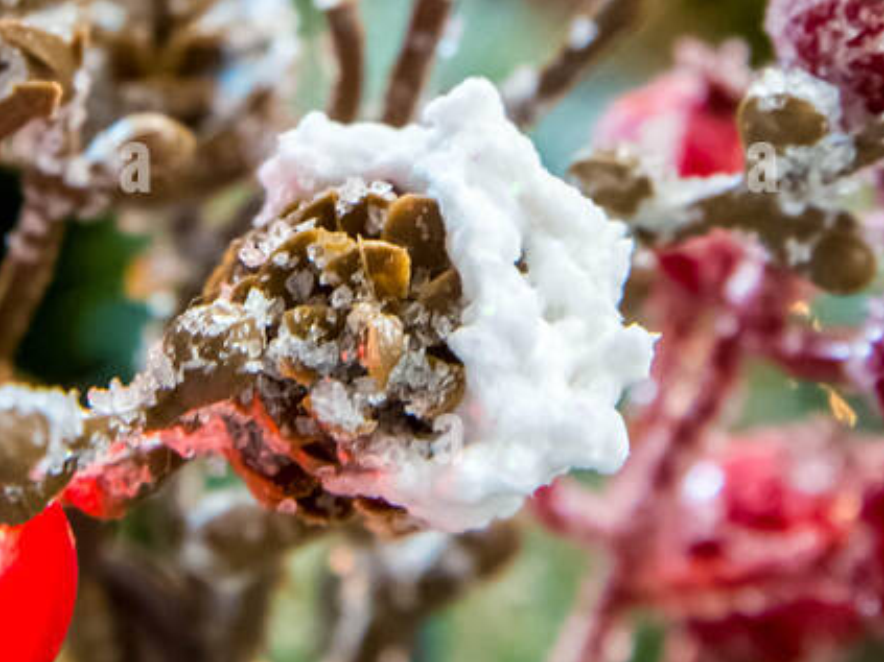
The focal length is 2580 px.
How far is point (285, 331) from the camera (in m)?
0.125
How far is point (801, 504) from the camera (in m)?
0.182
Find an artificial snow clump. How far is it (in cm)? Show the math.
Pixel: (500, 310)
Endpoints: (425, 107), (529, 495)
Size in the image = √((529 − 425)² + (495 − 107)²) = 402 px
Physical size ≈ 2.0 cm
Depth = focal length × physical size ÷ size in the image = 2580 × 2.0 ÷ 402 = 12.8 cm
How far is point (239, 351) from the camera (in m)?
0.126
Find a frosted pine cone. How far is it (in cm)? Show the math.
Pixel: (410, 322)
Endpoints: (109, 414), (632, 257)
Size in the image = √((632 − 109)² + (414 − 257)²) = 546 px
Physical size ≈ 2.7 cm
Depth = focal length × physical size ÷ size in the image = 2580 × 2.7 ÷ 546 = 12.8 cm
